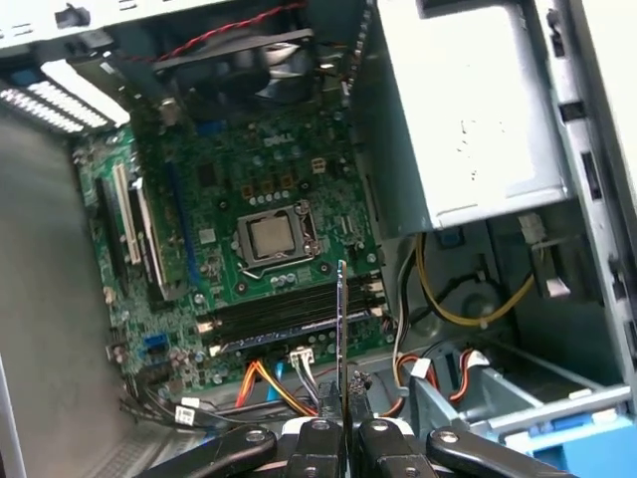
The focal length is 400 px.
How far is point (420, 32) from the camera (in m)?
0.215
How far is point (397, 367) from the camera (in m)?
0.330
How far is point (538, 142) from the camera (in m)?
0.215
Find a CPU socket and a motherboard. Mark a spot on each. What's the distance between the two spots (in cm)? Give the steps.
CPU socket: at (273, 238), depth: about 34.6 cm
Motherboard: at (224, 223), depth: about 35.1 cm
Offset in the image plane: about 4.6 cm
Depth offset = 35.1 - 34.6 = 0.5 cm
Straight-line distance = sqrt(offset in the image plane^2 + depth offset^2) = sqrt(4.6^2 + 0.5^2) = 4.6 cm
